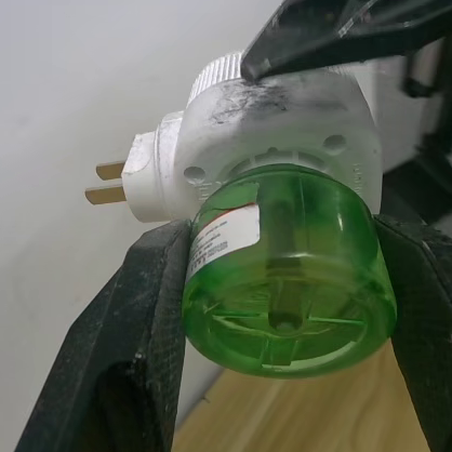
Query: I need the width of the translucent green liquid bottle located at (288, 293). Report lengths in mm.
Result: 36 millimetres
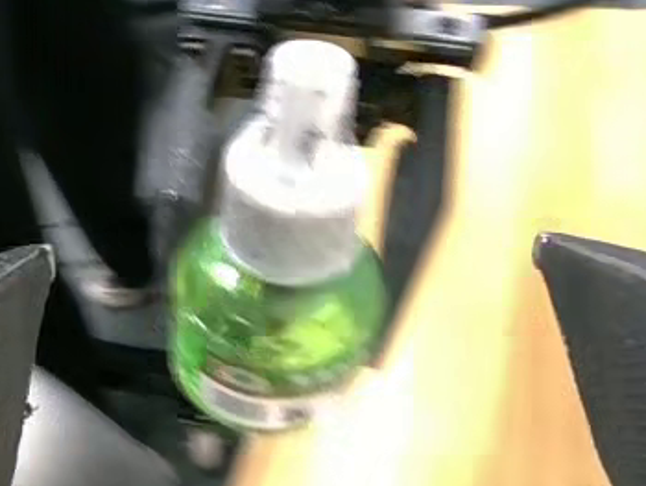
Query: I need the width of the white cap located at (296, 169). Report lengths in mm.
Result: 25 millimetres
